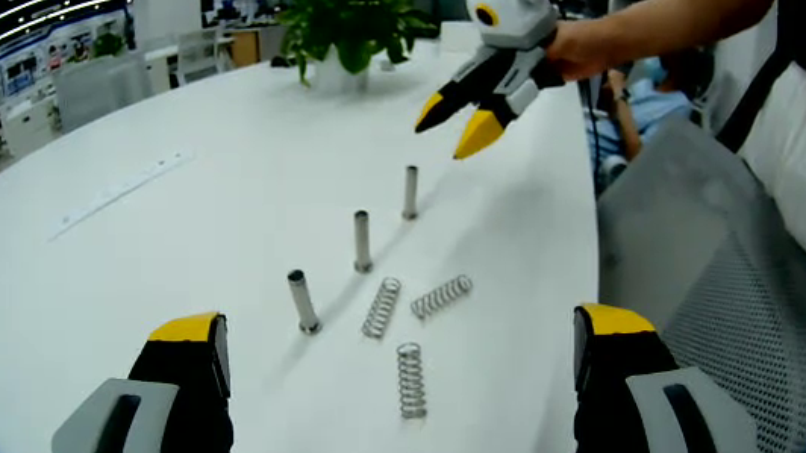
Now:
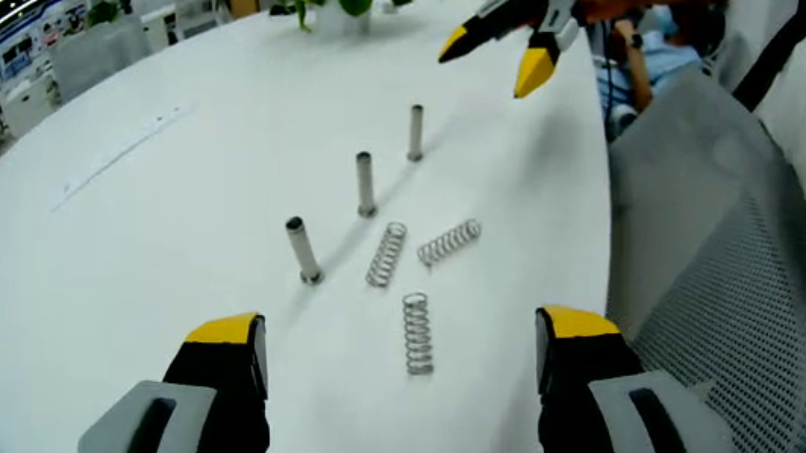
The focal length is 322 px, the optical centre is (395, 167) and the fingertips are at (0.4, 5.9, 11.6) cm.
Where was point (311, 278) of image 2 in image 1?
[309, 327]
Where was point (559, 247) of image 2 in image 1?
[548, 299]
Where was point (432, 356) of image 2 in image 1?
[425, 402]
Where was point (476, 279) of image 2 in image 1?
[468, 331]
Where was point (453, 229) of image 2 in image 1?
[445, 284]
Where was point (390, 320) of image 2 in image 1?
[384, 369]
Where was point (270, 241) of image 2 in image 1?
[266, 286]
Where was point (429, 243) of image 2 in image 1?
[422, 297]
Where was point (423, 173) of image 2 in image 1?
[417, 231]
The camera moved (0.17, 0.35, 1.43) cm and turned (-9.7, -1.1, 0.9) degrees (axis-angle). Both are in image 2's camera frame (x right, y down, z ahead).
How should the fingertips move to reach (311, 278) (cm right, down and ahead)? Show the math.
Same point in image 1: (309, 327)
Lens distortion: too large to triangulate
Estimated depth ~ 20.8 cm
Right of the camera ~ -5.8 cm
Down from the camera ~ 7.7 cm
From the fingertips = (right, down, depth) - fingertips = (-5.8, 7.7, 20.8) - (0.4, 5.9, 11.6) = (-6.2, 1.8, 9.2) cm
If I closed now, would that point be between the fingertips? no
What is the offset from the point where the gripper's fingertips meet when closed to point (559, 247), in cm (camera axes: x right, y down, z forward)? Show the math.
Same point in image 1: (548, 299)
Lens distortion: too large to triangulate
Estimated depth ~ 23.3 cm
Right of the camera ~ 13.4 cm
Down from the camera ~ 6.6 cm
From the fingertips = (right, down, depth) - fingertips = (13.4, 6.6, 23.3) - (0.4, 5.9, 11.6) = (13.0, 0.7, 11.7) cm
If I closed now, would that point be between the fingertips? no
